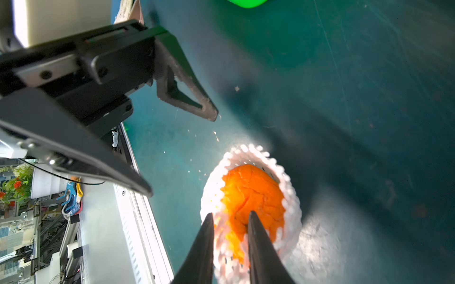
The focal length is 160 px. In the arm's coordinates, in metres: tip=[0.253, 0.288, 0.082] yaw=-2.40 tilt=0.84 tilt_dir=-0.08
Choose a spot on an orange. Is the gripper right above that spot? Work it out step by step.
Orange: at (252, 191)
Where the gripper would land: (244, 215)
Gap right in the picture ≈ 0.001 m
Gap up in the picture ≈ 0.013 m
Picture right, in the arm's axes = (cos(yaw), sin(yaw)) = (cos(-2.40), sin(-2.40)) = (-0.737, -0.675)
Picture up, in the arm's axes = (-sin(yaw), cos(yaw)) = (0.675, -0.737)
Move = gap right × picture right + gap up × picture up = 0.001 × (-0.737, -0.675) + 0.013 × (0.675, -0.737) = (0.008, -0.010) m
Target = tip + move = (0.253, 0.288) + (0.008, -0.010) = (0.261, 0.278) m
Distance to move = √(0.008² + (-0.010)²) = 0.013 m
Lined up (within 0.02 m)? 0.013 < 0.02, so yes
